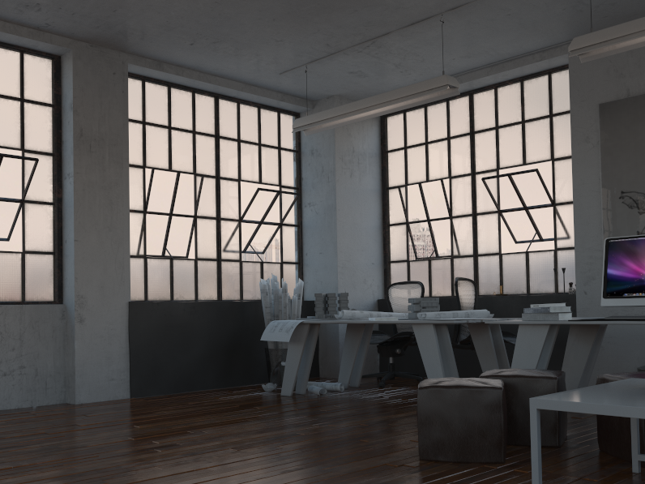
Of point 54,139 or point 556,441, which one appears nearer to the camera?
point 556,441

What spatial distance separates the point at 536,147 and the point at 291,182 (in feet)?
9.20

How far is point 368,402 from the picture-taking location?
6055 millimetres

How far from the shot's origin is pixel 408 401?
608cm

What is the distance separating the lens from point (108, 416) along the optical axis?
544cm

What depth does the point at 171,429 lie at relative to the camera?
4813 mm

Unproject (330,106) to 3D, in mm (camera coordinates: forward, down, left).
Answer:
(8442, -1563, -85)

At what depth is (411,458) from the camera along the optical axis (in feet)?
12.4

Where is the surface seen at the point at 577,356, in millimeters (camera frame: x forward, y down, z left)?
(5489, 869, -1930)

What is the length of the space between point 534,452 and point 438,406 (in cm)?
98

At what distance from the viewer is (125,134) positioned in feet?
22.2

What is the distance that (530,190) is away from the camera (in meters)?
7.38

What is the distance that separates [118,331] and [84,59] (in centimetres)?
250

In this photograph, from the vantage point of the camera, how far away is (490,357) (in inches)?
236

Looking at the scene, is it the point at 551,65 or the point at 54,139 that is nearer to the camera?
the point at 54,139

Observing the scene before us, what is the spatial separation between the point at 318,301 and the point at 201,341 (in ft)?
4.26

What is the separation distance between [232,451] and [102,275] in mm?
2995

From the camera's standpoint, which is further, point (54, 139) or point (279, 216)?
point (279, 216)

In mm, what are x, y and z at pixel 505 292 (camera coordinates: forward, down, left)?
(7673, 536, -1931)

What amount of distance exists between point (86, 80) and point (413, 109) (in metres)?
3.84

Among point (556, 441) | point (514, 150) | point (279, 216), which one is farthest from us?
point (279, 216)

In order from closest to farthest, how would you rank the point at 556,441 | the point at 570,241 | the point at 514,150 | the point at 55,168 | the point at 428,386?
the point at 428,386 → the point at 556,441 → the point at 55,168 → the point at 570,241 → the point at 514,150

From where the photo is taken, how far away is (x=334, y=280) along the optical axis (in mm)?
8253
